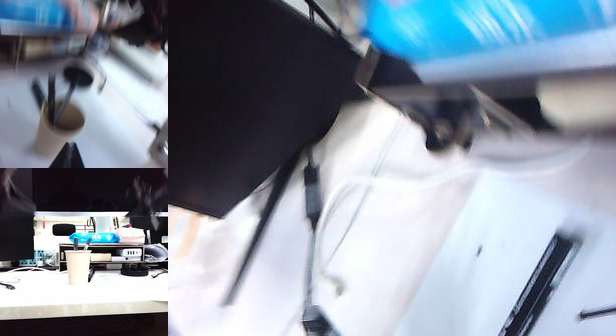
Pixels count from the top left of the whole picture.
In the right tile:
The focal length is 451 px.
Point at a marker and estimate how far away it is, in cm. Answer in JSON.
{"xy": [519, 326], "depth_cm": 29.2}
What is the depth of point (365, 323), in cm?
42.4
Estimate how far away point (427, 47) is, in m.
0.25
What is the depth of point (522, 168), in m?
0.35
